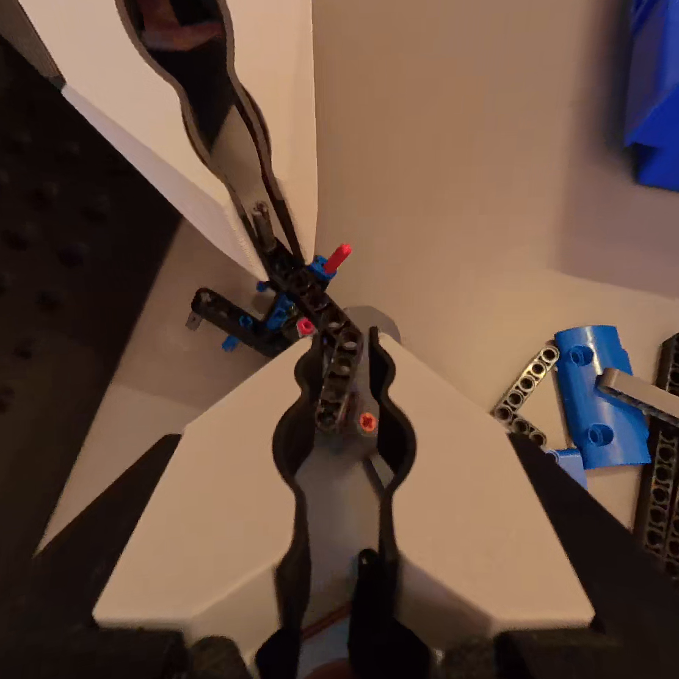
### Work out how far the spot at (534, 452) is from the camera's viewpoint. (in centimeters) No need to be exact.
about 9 centimeters

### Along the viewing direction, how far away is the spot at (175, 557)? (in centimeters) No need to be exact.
about 7 centimeters

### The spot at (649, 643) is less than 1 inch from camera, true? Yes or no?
no

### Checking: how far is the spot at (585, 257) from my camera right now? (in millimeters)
about 221 millimeters

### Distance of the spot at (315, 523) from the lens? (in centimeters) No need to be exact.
about 18 centimeters

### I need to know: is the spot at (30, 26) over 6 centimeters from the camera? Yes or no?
yes

